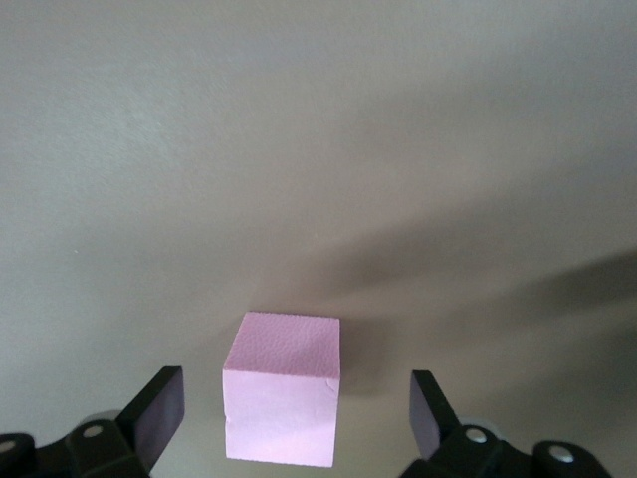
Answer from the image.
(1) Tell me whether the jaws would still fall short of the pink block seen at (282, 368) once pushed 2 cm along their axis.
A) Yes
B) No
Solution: A
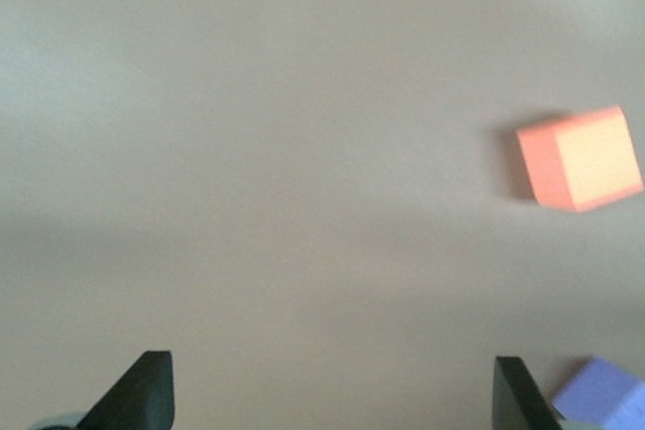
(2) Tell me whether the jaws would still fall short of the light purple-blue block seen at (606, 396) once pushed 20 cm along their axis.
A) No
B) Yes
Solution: B
